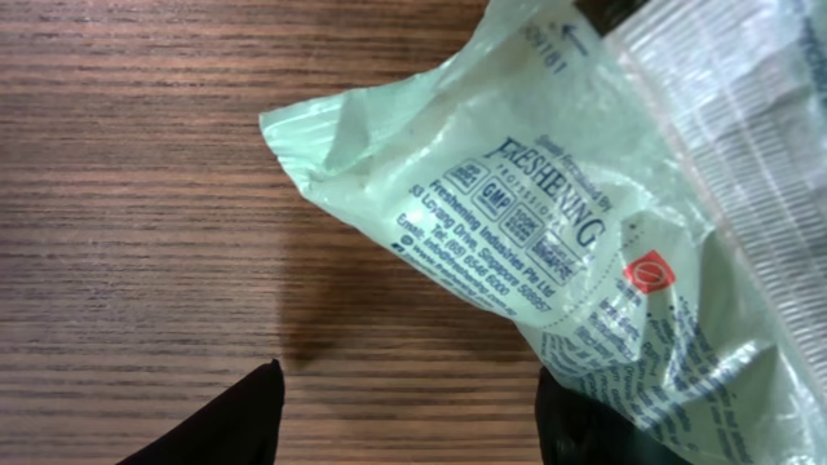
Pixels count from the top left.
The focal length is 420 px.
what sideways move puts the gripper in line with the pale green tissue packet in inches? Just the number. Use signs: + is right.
+0.9

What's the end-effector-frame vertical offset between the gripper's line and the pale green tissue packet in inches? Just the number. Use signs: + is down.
-2.1

